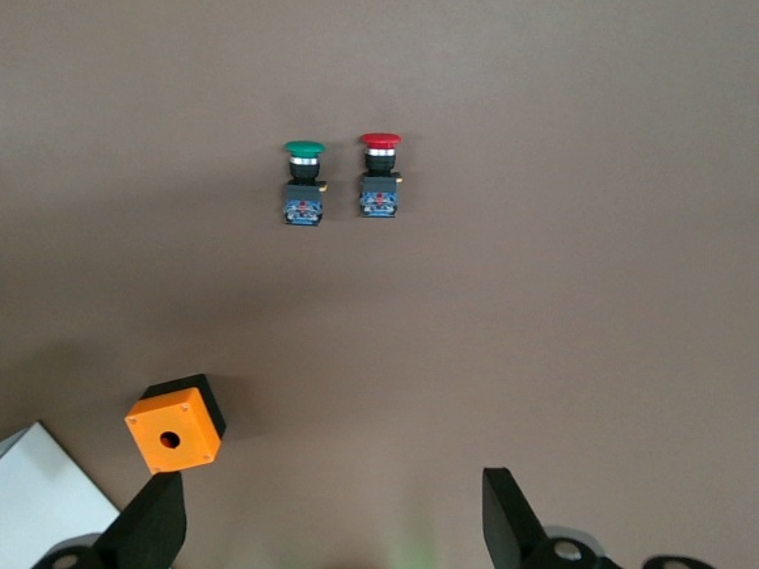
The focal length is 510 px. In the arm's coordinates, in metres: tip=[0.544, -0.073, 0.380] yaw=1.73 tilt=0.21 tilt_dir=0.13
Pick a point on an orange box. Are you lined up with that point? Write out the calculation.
Orange box: pixel (173, 429)
Spot straight below the gripper: (354, 230)
Error right in the picture ≈ -0.195 m
Error up in the picture ≈ -0.197 m
Picture right, in the arm's axes = (cos(yaw), sin(yaw)) = (cos(1.73), sin(1.73)) = (-0.159, 0.987)
Picture up, in the arm's axes = (-sin(yaw), cos(yaw)) = (-0.987, -0.159)
Move = error right · picture right + error up · picture up = -0.195 · (-0.159, 0.987) + (-0.197) · (-0.987, -0.159) = (0.225, -0.161) m
Goal = tip + move = (0.544, -0.073) + (0.225, -0.161) = (0.769, -0.234) m
Length of the move = √(0.225² + (-0.161)²) = 0.277 m
Lined up (within 0.02 m)? 0.277 ≥ 0.02, so no
